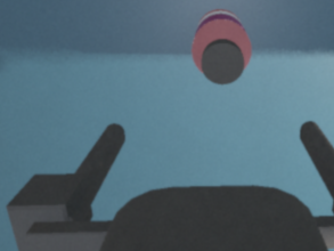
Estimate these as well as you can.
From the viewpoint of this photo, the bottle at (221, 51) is nineteen centimetres away.
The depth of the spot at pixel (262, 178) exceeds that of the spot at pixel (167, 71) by five centimetres.
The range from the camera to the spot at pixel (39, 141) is thirty-eight centimetres.
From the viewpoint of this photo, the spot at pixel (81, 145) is thirty-seven centimetres away.
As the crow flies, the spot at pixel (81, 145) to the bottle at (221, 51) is twenty-four centimetres.
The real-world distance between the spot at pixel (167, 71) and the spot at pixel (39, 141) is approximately seventeen centimetres.
